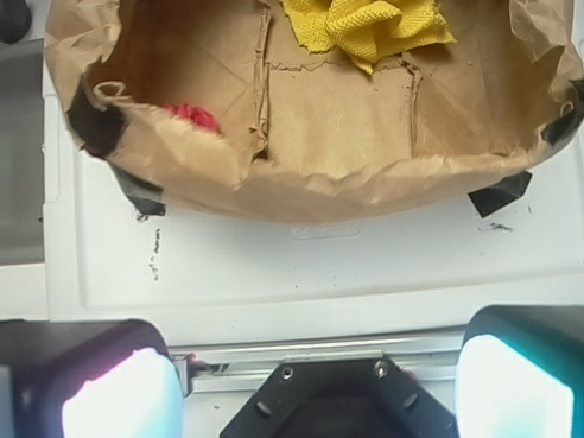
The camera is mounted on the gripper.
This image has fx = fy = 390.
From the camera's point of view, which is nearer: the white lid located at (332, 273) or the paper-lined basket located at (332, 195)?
The paper-lined basket.
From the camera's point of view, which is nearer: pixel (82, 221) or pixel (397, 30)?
Pixel (397, 30).
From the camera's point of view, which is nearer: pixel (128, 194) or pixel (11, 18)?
Pixel (128, 194).
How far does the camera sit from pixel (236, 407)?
28.5 cm.
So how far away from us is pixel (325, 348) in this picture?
26.2 cm.
